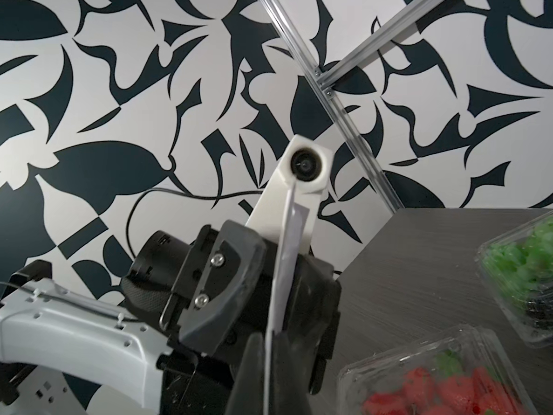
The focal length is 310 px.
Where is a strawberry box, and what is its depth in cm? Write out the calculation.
Location: (438, 392)
Edges: (337, 385), (522, 385)
Size in pixels = 522 - 337 = 185 px
Actual size ~ 20.5 cm
Distance from the camera = focal length * actual size / size in pixels = 310 * 20.5 / 185 = 34.4 cm
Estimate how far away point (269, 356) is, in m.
0.078
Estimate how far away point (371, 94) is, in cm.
77.0
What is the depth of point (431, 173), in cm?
76.1
